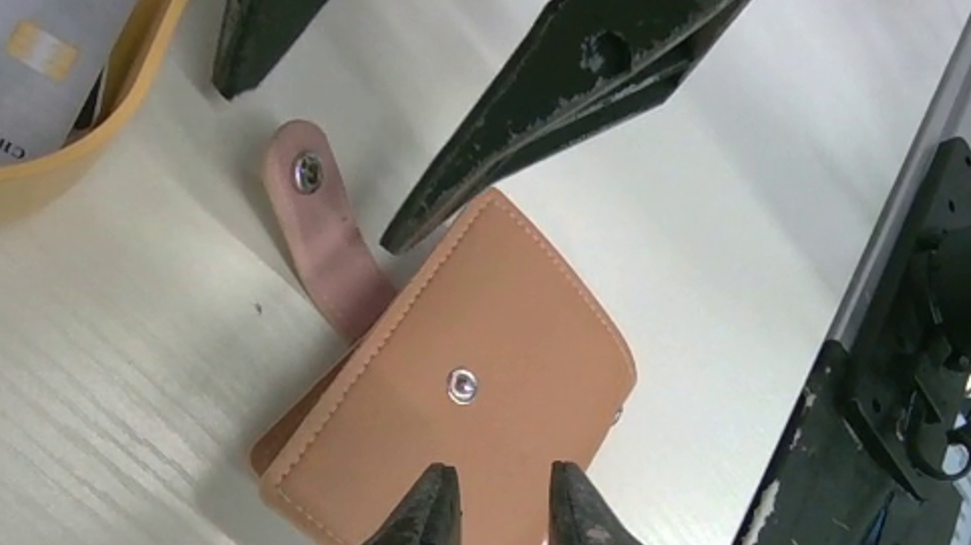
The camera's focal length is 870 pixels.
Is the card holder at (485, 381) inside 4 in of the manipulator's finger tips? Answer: Yep.
